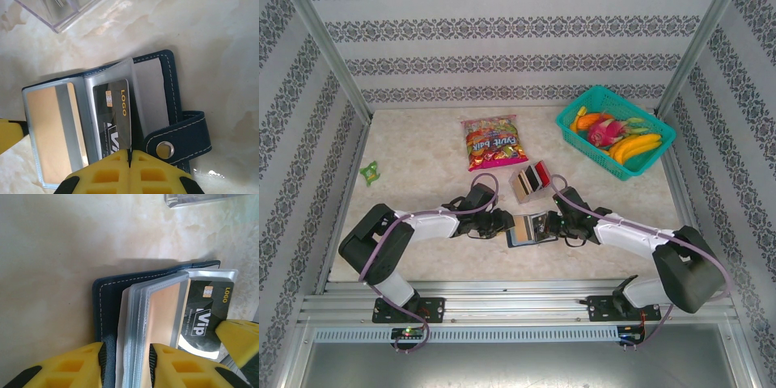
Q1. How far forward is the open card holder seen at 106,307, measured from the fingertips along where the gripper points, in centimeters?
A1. 0.6 cm

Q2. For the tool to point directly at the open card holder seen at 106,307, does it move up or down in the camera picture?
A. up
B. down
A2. A

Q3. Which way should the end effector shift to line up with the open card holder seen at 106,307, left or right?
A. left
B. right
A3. A

